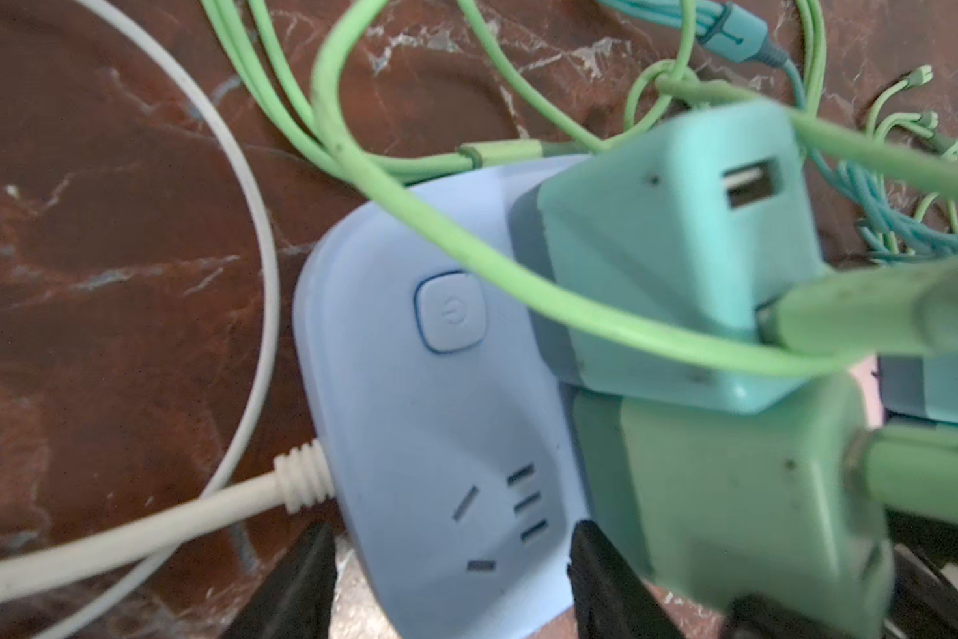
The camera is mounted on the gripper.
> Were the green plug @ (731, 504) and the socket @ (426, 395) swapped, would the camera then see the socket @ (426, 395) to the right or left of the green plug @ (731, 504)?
right
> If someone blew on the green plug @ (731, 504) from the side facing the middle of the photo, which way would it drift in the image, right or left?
right
